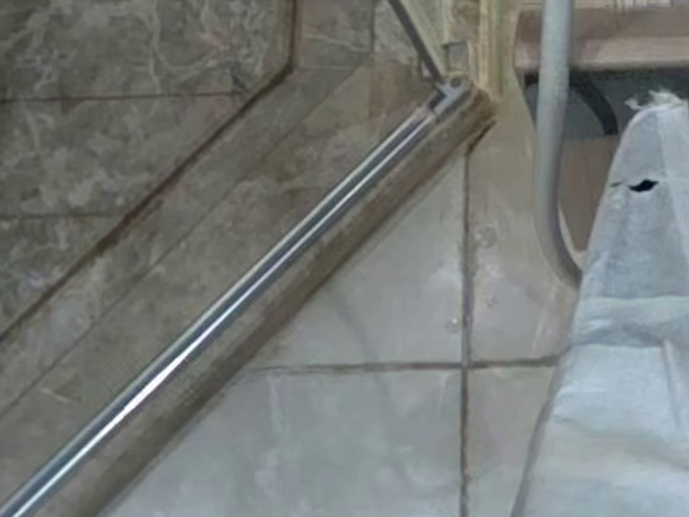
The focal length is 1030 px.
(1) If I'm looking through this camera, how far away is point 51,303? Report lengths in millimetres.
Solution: 665 millimetres
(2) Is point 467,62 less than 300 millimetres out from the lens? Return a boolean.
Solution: false
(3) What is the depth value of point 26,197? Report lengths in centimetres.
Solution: 68.1 centimetres
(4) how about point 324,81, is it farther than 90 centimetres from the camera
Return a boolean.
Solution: false
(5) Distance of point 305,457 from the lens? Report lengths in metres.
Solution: 0.632 metres
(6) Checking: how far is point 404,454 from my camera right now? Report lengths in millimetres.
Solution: 620 millimetres
